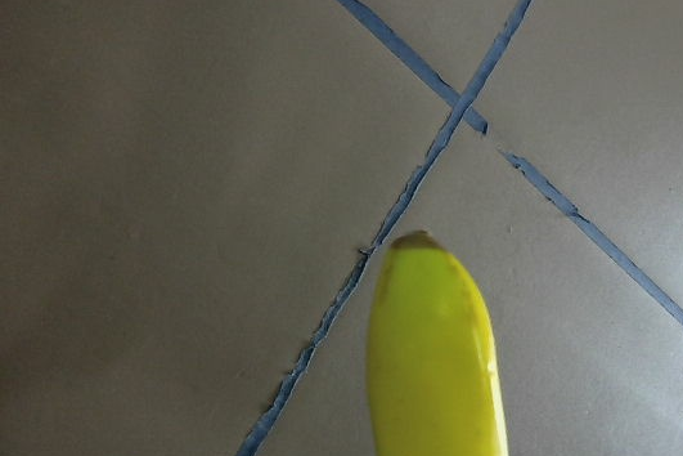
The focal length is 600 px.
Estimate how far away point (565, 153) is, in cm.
42.6
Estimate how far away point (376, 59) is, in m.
0.35
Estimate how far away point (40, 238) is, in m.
0.27
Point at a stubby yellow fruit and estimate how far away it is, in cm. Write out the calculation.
Location: (435, 405)
Opposite edges: (368, 393), (498, 378)
Apparent span = √((498 - 368)² + (393 - 378)²) = 131 px
Actual span ≈ 3.0 cm
Depth = focal length · actual span / apparent span = 600 · 3.0 / 131 = 13.7 cm
